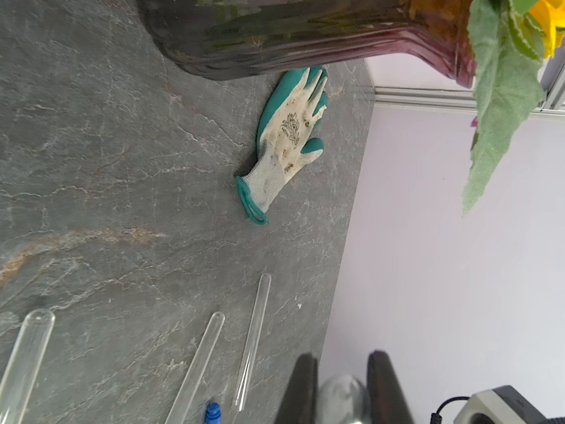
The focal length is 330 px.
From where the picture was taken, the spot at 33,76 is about 0.19 metres away.
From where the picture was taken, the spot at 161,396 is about 0.32 metres away.
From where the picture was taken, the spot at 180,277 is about 0.31 metres away.
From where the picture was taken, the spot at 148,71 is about 0.24 metres away.
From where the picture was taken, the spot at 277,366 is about 0.52 metres away.
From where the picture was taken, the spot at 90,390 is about 0.26 metres away.
